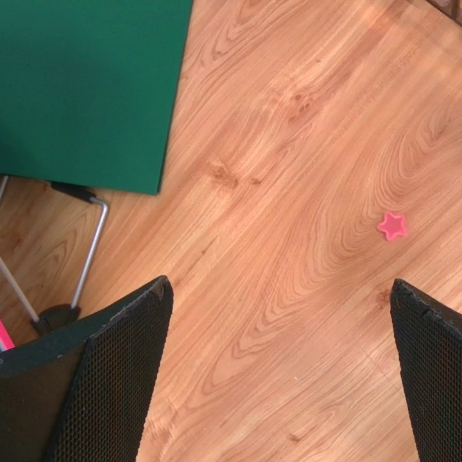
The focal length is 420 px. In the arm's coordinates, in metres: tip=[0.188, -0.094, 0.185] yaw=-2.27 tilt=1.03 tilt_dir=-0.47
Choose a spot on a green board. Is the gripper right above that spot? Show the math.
Green board: pixel (40, 79)
Spot straight below the gripper: (363, 286)
Error right in the picture ~ -0.300 m
Error up in the picture ~ 0.193 m
Picture right, in the arm's axes = (cos(yaw), sin(yaw)) = (cos(-2.27), sin(-2.27)) = (-0.644, -0.765)
Picture up, in the arm's axes = (-sin(yaw), cos(yaw)) = (0.765, -0.644)
Move = error right * picture right + error up * picture up = -0.300 * (-0.644, -0.765) + 0.193 * (0.765, -0.644) = (0.341, 0.105) m
Goal = tip + move = (0.188, -0.094) + (0.341, 0.105) = (0.529, 0.011) m
Distance to move = sqrt(0.341**2 + 0.105**2) = 0.357 m
Lined up (within 0.02 m)? 0.357 >= 0.02, so no
